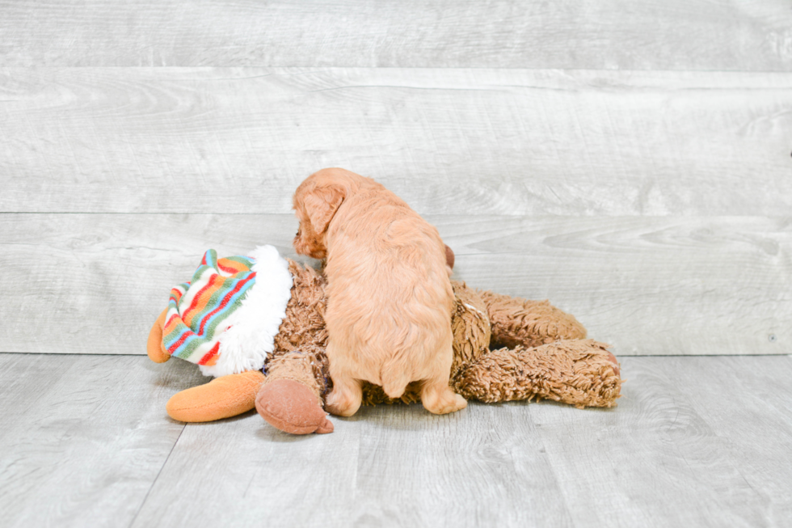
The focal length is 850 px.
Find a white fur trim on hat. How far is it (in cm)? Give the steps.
Position in the image: (254, 317)
Endpoints: (230, 373), (280, 257)
Size in pixels = √((280 − 230)² + (373 − 257)²) = 126 px
Real size ≈ 10.7 cm
Distance = focal length × real size ÷ size in pixels = 850 × 10.7 ÷ 126 = 72.2 cm
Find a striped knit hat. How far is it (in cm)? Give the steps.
Position in the image: (229, 312)
Endpoints: (182, 357), (282, 259)
Size in pixels = √((282 − 182)² + (357 − 259)²) = 140 px
Real size ≈ 11.9 cm
Distance = focal length × real size ÷ size in pixels = 850 × 11.9 ÷ 140 = 72.2 cm
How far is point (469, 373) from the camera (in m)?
0.740
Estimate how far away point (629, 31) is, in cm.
80.9
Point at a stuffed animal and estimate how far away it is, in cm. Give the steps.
Position in the image: (293, 343)
Endpoints: (151, 333), (617, 362)
Size in pixels = √((617 − 151)² + (362 − 333)²) = 467 px
Real size ≈ 39.9 cm
Distance = focal length × real size ÷ size in pixels = 850 × 39.9 ÷ 467 = 72.6 cm
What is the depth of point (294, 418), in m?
0.661
